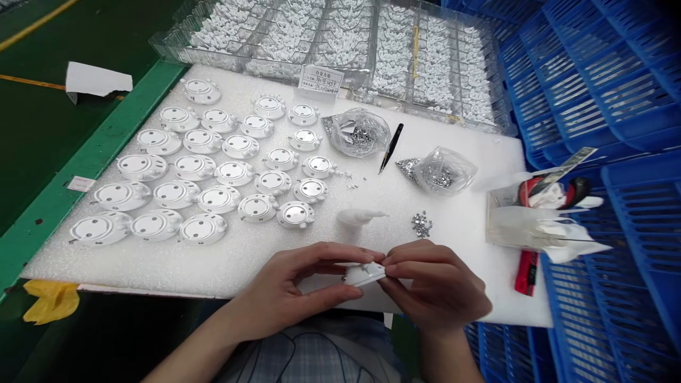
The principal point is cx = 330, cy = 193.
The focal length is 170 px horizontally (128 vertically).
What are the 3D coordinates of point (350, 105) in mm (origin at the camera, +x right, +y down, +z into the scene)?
(33, -192, 279)

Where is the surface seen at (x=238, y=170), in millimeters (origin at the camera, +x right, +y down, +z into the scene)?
(-107, -35, 198)

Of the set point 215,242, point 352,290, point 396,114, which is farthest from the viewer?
point 396,114

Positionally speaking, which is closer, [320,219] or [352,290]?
[352,290]

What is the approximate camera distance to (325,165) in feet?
0.72

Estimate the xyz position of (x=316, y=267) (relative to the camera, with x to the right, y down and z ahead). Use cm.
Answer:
(-1.4, 10.1, 17.2)

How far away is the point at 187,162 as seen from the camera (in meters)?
0.19

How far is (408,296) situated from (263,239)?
6.18 inches

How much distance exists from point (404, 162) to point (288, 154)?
0.546 feet

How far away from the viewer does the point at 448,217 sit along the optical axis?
243 millimetres

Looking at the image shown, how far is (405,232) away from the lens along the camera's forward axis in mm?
224

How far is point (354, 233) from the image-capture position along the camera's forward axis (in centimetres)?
21.4

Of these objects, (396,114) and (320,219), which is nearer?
(320,219)

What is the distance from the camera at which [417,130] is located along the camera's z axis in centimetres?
29.1

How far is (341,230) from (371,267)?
84 mm

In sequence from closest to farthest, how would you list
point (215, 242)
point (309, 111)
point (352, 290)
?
1. point (352, 290)
2. point (215, 242)
3. point (309, 111)

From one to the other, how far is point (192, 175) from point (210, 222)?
0.08m

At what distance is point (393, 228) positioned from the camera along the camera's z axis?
0.22 meters

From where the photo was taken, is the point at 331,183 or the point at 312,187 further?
the point at 331,183

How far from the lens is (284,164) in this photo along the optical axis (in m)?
0.21

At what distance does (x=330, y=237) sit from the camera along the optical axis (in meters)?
0.21

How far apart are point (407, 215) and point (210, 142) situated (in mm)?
280

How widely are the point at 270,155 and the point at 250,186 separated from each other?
56 mm
